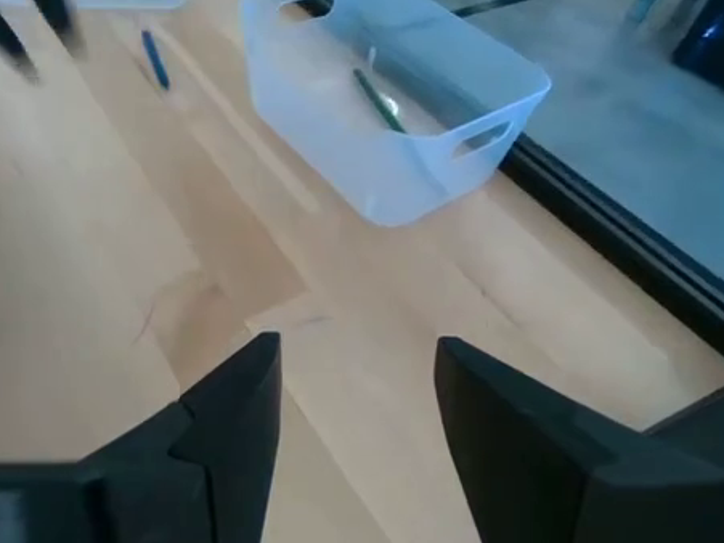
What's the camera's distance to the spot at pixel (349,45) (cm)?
~45.3 cm
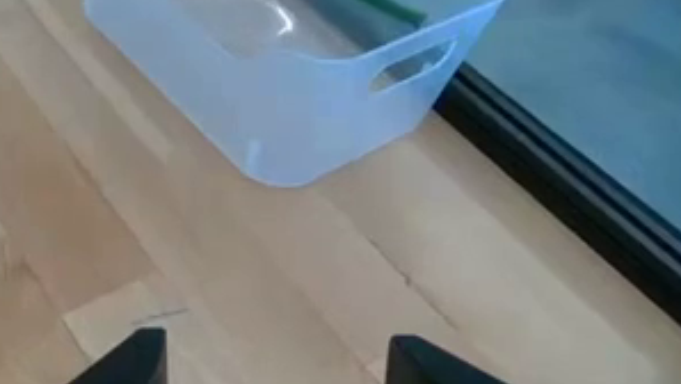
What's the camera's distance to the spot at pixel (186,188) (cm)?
~33.8 cm
